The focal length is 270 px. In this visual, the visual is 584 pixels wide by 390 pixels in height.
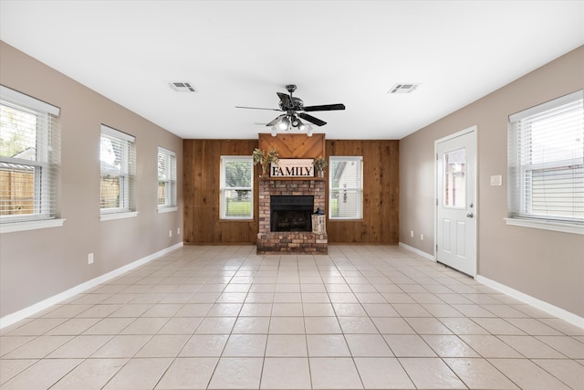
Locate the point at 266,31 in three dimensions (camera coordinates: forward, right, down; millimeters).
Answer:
(2291, -214, -1391)

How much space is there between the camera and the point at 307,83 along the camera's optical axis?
3303 millimetres

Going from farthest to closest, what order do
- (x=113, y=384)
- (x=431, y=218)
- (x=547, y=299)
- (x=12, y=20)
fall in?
(x=431, y=218) > (x=547, y=299) > (x=12, y=20) > (x=113, y=384)

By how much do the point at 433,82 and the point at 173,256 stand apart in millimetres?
5269

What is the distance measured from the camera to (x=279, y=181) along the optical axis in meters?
5.93

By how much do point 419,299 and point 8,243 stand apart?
4.25 metres

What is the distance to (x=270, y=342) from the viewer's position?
2209 millimetres

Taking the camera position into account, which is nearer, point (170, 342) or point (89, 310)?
point (170, 342)

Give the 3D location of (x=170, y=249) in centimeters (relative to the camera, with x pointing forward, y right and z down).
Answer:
(579, -262, 118)

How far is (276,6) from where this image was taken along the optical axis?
200cm

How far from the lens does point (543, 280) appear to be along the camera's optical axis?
9.34ft

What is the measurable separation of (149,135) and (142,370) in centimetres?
418

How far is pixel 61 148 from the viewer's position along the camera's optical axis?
3.07 m

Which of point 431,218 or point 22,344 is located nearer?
point 22,344

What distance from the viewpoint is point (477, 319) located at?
266 cm

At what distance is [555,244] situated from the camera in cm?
273

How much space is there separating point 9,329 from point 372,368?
3.14 metres

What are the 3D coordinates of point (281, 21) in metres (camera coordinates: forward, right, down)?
(2.17, -0.08, -1.40)

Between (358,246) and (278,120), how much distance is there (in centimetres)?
394

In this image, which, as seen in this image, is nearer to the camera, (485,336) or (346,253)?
(485,336)

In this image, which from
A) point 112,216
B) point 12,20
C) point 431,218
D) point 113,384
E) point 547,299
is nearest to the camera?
point 113,384

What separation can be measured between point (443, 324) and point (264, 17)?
3124 millimetres

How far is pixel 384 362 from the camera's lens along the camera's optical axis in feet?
6.45
